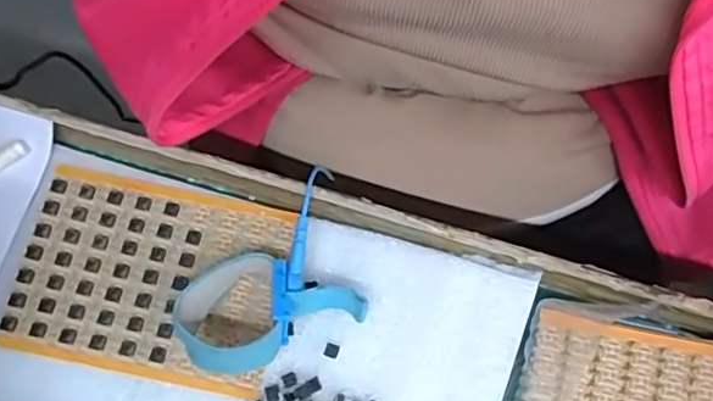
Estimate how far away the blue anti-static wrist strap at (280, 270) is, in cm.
29.9
